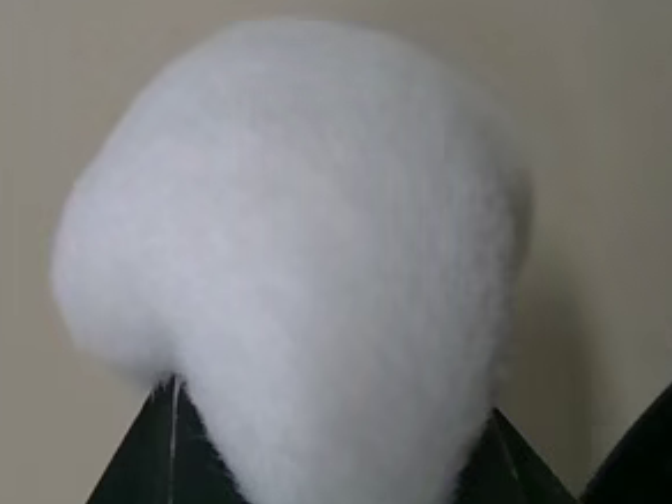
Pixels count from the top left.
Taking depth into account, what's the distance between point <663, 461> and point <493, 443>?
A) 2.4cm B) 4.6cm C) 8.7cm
B
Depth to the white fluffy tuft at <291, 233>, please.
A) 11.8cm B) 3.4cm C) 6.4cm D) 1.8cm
C
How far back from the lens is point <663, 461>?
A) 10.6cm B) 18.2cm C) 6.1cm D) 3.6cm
A
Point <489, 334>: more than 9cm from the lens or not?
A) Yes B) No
B
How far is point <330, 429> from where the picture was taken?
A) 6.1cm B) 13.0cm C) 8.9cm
A
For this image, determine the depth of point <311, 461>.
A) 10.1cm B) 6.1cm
B
